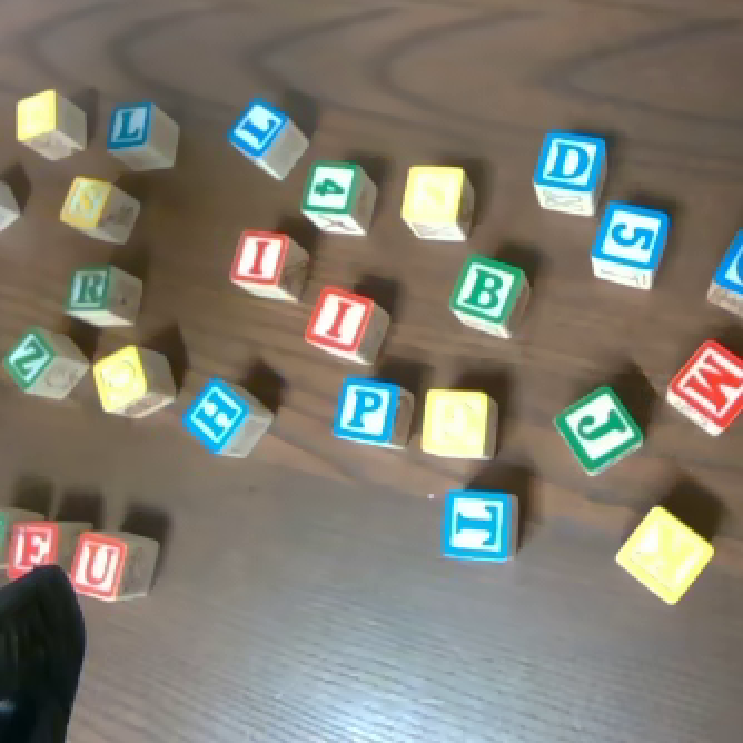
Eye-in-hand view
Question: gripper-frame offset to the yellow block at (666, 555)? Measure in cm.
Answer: right 10.3 cm, down 13.9 cm, forward 17.0 cm

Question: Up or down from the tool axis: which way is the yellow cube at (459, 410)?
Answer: down

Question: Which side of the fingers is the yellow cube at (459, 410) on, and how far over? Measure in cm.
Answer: right 1.7 cm

